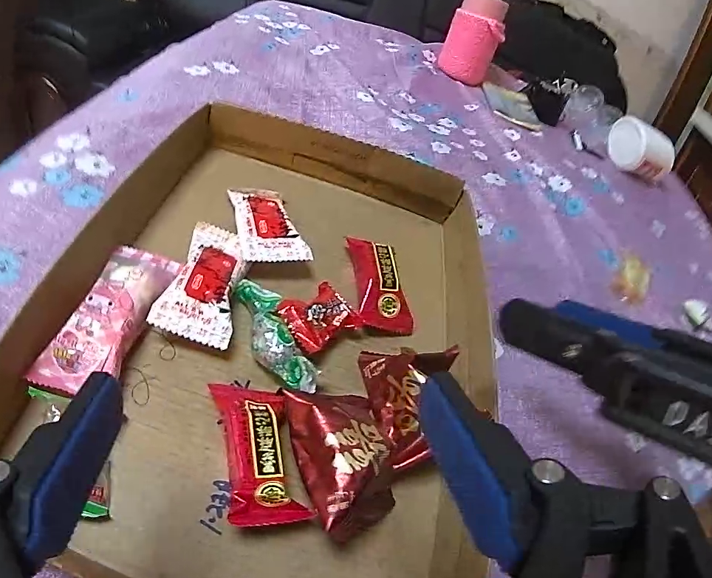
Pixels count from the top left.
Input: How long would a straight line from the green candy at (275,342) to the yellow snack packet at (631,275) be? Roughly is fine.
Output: approx. 37 centimeters
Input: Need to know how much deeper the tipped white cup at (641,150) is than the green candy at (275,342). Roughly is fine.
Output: approx. 37 centimeters
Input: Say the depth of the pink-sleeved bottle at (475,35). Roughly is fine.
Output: approx. 58 centimeters
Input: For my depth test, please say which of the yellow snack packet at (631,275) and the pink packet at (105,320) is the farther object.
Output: the yellow snack packet
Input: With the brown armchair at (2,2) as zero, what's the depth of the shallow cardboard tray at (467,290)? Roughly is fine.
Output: approx. -48 centimeters
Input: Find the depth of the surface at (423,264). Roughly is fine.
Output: approx. 31 centimeters
